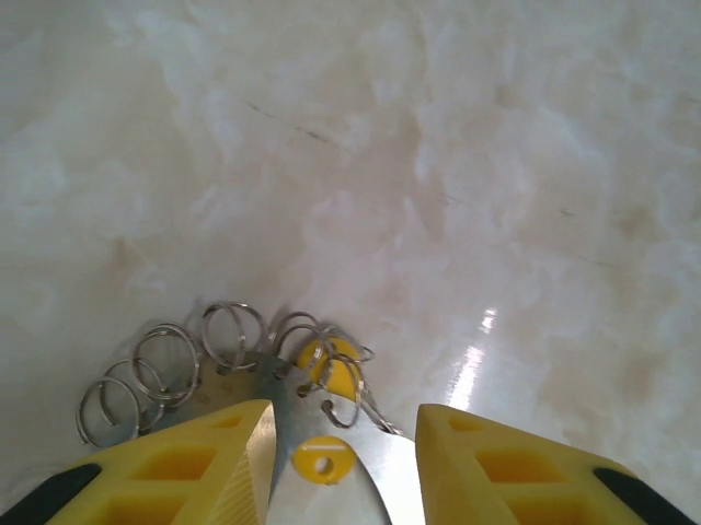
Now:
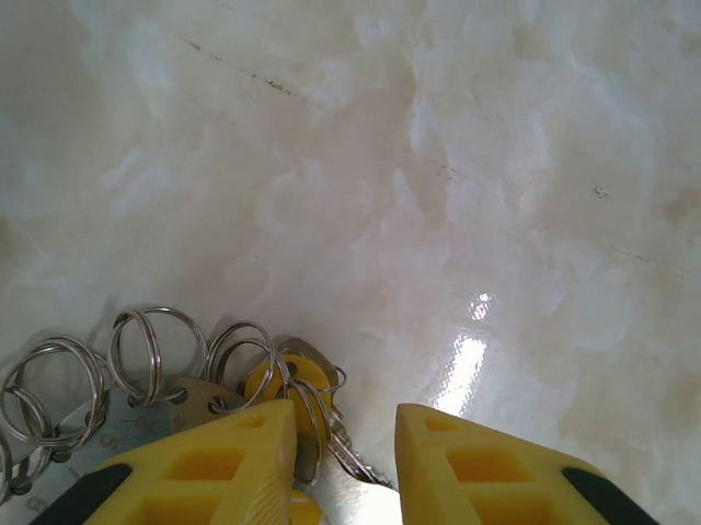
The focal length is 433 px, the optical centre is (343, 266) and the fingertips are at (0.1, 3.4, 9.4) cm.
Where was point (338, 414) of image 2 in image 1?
[365, 382]
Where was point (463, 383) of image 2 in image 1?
[461, 361]
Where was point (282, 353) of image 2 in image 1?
[325, 335]
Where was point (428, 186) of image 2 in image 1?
[431, 209]
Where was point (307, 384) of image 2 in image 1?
[347, 356]
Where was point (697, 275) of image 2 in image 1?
[647, 277]
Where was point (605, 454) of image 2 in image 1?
[575, 419]
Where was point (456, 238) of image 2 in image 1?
[453, 250]
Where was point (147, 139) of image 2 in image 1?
[221, 177]
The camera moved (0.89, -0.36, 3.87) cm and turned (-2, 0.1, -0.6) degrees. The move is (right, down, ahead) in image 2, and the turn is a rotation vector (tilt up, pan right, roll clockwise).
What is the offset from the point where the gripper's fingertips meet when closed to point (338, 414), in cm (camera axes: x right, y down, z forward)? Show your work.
Match in image 1: (365, 382)
Lens distortion: small
With the camera's turn undone = (365, 382) rotated by (2, -0.1, 0.6) degrees = (363, 366)
Shift in y = 366 - 414 = -48 px
Pixels from centre = 366 - 266 = 100 px
Depth = (focal length * move down - pixels from centre * move ahead) / shift = (433 * (-0.36) - 100 * 3.87) / (-48) = (-155.88 - 387) / (-48) = -542.88 / (-48) = 11.3 cm
Right of the camera = (x - centre x) * depth / focal length = (338 - 343) * 11.3 / 433 = -0.1 cm
Down from the camera = (y - centre y) * depth / focal length = (414 - 266) * 11.3 / 433 = 3.9 cm
From the fingertips = (right, down, depth) - fingertips = (-0.1, 3.9, 11.3) - (0.1, 3.4, 9.4) = (-0.2, 0.5, 1.9) cm
Between the fingers? no
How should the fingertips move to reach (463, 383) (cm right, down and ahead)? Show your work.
Match in image 1: (461, 361)
Lens distortion: small
With the camera's turn undone = (461, 361) rotated by (2, -0.1, 0.6) degrees = (458, 346)
Shift in y = 346 - 383 = -37 px
Pixels from centre = 346 - 266 = 80 px
Depth = (focal length * move down - pixels from centre * move ahead) / shift = (433 * (-0.36) - 80 * 3.87) / (-37) = (-155.88 - 309.6) / (-37) = -465.48 / (-37) = 12.6 cm
Right of the camera = (x - centre x) * depth / focal length = (463 - 343) * 12.6 / 433 = 3.5 cm
Down from the camera = (y - centre y) * depth / focal length = (383 - 266) * 12.6 / 433 = 3.4 cm
From the fingertips = (right, down, depth) - fingertips = (3.5, 3.4, 12.6) - (0.1, 3.4, 9.4) = (3.4, 0.0, 3.2) cm
Between the fingers? no
